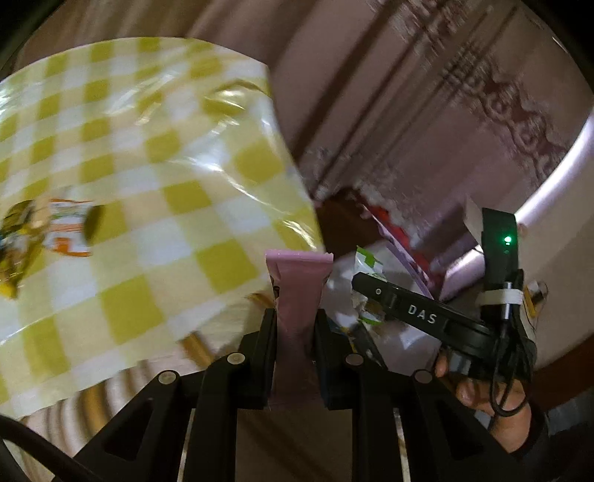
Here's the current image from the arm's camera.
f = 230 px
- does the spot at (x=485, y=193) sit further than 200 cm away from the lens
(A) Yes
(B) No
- B
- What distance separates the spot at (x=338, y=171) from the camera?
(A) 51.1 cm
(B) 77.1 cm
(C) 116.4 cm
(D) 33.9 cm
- C
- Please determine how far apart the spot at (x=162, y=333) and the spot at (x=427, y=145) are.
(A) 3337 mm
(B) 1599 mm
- B
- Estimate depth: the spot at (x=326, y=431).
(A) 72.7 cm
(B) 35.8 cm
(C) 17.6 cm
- C
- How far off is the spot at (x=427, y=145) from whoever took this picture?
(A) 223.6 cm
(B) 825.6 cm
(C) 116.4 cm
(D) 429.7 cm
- C
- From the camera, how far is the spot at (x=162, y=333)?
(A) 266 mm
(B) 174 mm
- B
